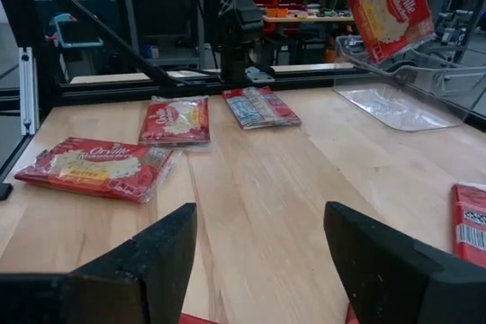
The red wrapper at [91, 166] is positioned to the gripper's left.
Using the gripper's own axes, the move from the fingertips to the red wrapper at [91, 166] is 181 millimetres left, 71 millimetres down and 229 millimetres forward.
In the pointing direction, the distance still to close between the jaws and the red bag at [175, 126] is 342 millimetres.
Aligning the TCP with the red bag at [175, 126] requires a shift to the left.
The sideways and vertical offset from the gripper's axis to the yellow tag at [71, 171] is 201 millimetres left and 73 millimetres down.
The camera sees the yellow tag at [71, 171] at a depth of 342 millimetres.
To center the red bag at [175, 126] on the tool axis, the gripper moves 99 millimetres left and 48 millimetres down.
